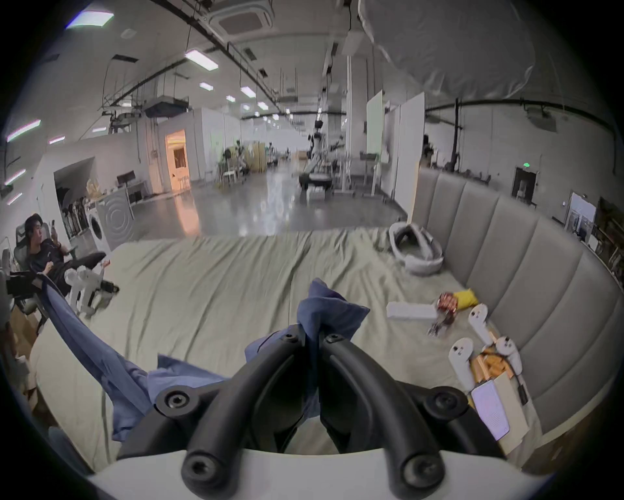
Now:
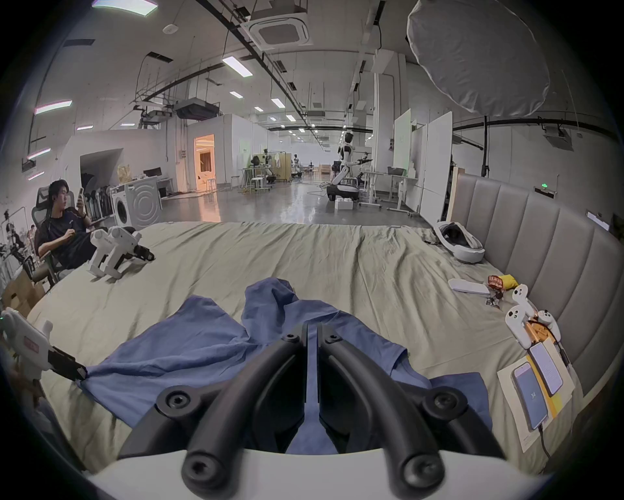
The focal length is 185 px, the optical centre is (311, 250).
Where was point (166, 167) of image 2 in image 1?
[140, 170]
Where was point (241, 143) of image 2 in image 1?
[213, 136]
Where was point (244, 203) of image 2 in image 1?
[220, 198]
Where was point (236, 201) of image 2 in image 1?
[212, 197]
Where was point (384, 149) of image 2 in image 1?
[358, 132]
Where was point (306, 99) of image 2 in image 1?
[279, 85]
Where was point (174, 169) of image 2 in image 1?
[147, 170]
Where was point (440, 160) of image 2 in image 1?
[412, 144]
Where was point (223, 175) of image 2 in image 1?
[197, 171]
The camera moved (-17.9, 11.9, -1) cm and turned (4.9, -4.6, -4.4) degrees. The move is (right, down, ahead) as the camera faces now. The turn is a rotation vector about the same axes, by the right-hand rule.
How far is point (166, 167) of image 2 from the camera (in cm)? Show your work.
Match in image 1: (140, 170)
Lens distortion: too large to triangulate
Estimated depth ≈ 509.4 cm
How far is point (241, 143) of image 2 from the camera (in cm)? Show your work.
Match in image 1: (213, 136)
Lens distortion: too large to triangulate
Estimated depth ≈ 593.9 cm
